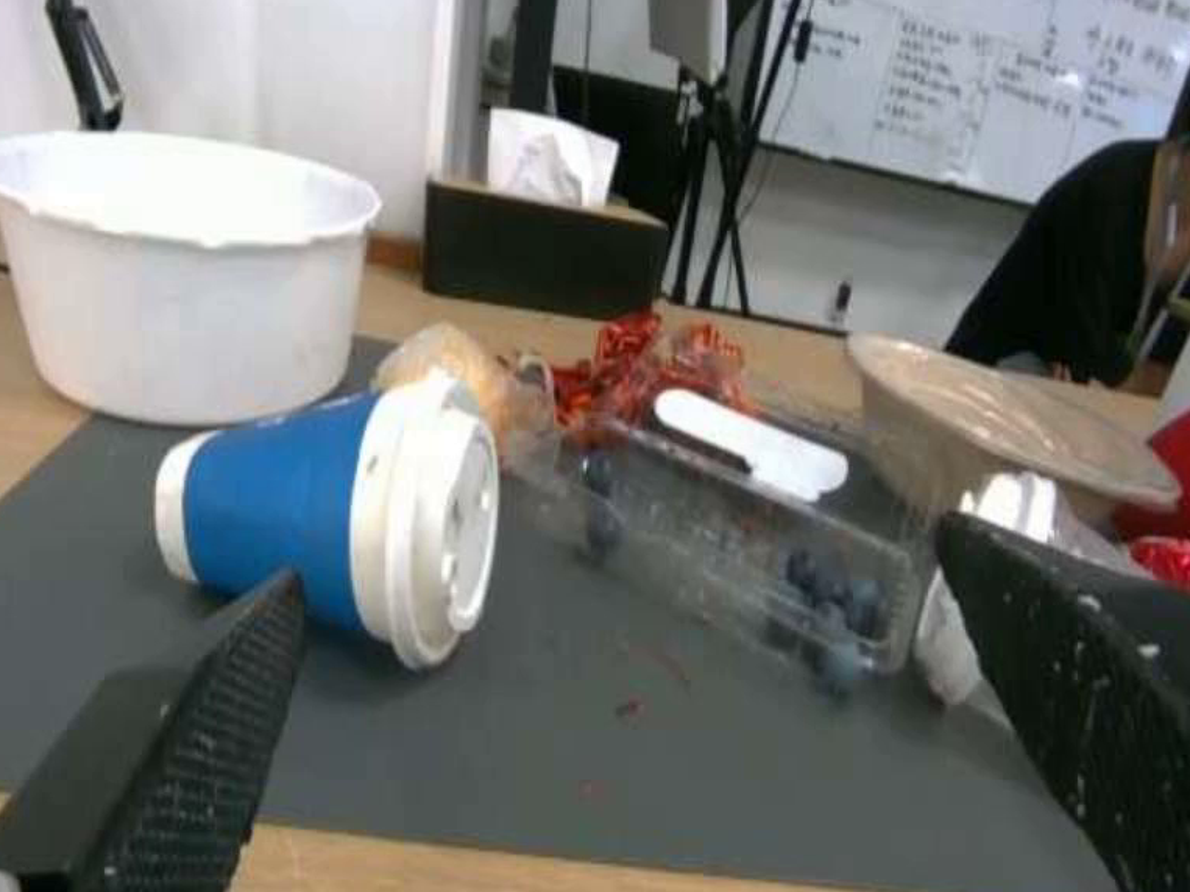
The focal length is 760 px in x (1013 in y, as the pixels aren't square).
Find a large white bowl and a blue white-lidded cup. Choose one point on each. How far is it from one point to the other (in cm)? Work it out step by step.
Large white bowl: at (186, 269), depth ≈ 38.3 cm
Blue white-lidded cup: at (364, 490), depth ≈ 26.2 cm
Gap across the image ≈ 14.8 cm
Depth gap = 38.3 - 26.2 = 12.1 cm
Total distance = √(gap across the image² + depth gap²) = √(14.8² + 12.1²) = 19.1 cm
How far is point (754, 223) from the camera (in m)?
2.790
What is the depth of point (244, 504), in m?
0.282
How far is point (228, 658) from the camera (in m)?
0.097
